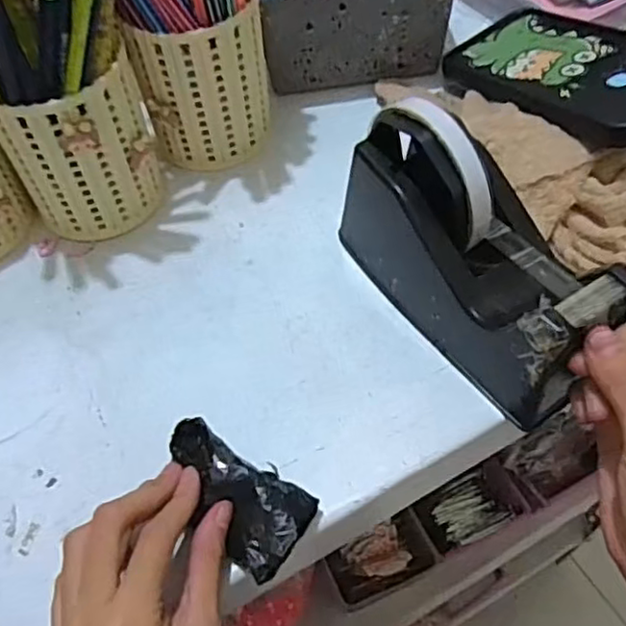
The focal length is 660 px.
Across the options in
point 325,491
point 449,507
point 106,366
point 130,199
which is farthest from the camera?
point 449,507

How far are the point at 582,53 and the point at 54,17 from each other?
30.5cm

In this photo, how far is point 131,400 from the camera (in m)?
0.346

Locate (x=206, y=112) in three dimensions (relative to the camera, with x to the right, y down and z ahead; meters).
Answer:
(-0.065, -0.123, 0.406)

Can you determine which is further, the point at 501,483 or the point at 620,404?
the point at 501,483

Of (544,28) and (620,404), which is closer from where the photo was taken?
(620,404)

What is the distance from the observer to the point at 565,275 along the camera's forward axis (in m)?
0.321

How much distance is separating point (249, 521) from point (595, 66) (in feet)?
1.069

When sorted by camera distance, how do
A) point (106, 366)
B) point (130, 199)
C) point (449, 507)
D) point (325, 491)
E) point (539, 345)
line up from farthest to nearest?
point (449, 507) → point (130, 199) → point (106, 366) → point (325, 491) → point (539, 345)

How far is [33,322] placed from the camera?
38.0 cm

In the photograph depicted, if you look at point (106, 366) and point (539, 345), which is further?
point (106, 366)

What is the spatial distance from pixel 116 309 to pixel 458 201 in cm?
20.1

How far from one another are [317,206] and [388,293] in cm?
8.2

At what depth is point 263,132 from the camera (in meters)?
0.445

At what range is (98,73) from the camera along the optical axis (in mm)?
339

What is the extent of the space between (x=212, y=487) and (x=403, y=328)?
0.444 ft

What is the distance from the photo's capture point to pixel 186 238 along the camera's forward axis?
16.11 inches

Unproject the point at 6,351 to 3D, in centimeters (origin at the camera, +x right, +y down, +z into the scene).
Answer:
(-17.3, 2.2, 37.0)

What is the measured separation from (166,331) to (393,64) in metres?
0.252

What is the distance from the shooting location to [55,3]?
294 mm

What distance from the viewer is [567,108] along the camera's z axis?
0.384m

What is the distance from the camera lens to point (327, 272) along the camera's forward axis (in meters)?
0.388

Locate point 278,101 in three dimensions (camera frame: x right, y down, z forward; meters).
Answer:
(-0.025, -0.152, 0.477)
